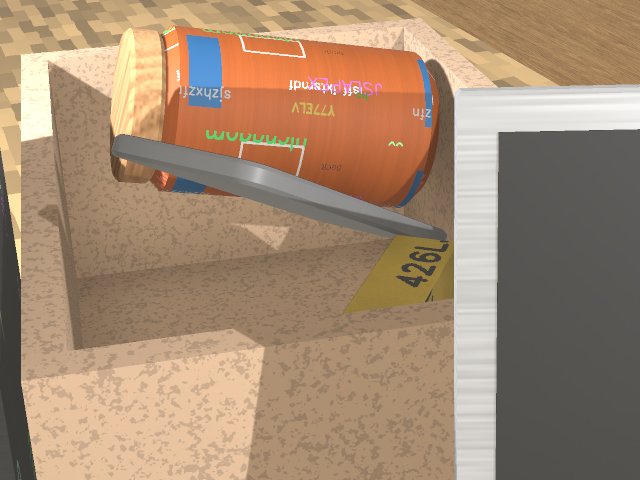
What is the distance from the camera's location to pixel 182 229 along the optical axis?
62.6cm

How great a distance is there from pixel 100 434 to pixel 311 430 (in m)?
0.059

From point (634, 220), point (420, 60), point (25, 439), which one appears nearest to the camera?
point (634, 220)

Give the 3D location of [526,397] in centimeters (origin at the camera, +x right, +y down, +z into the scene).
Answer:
(4.7, 3.6, 27.7)

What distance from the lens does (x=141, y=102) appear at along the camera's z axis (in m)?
0.496

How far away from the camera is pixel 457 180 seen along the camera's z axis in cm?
26.7

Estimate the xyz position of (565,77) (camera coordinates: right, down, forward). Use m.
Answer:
(0.647, -0.428, 3.190)

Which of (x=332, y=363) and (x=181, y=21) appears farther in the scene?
(x=181, y=21)

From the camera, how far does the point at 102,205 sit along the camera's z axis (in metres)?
0.611

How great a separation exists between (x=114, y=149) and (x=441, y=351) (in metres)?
0.152

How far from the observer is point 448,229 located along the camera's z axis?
0.573m

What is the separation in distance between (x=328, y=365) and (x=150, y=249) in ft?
1.001

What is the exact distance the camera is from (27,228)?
0.404 m

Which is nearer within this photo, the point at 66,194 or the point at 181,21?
the point at 66,194

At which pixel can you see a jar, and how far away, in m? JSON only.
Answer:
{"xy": [279, 109], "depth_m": 0.510}

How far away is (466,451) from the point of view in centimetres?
28.1

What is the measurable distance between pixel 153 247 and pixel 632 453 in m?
0.384

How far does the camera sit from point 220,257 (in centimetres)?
63.8
